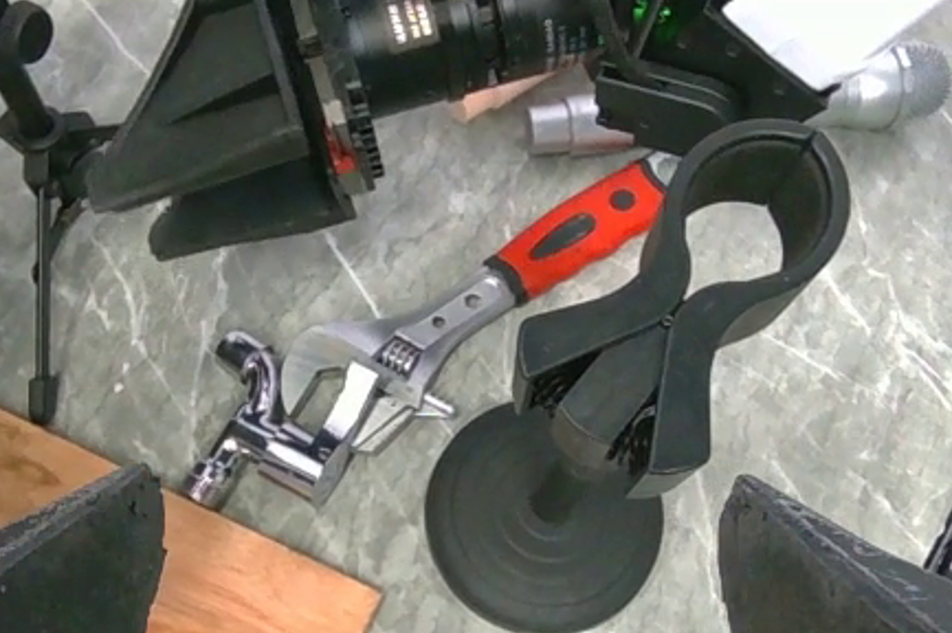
Prompt: In the wrist camera image, does the red-handled wrench located at 588,227 need to be moved right or left to be at the black clip stand located at 5,29?
Response: left

Prompt: Judging by the image, which way, down or up, should the black clip stand located at 5,29 go to reach the red-handled wrench located at 588,227?
Response: down

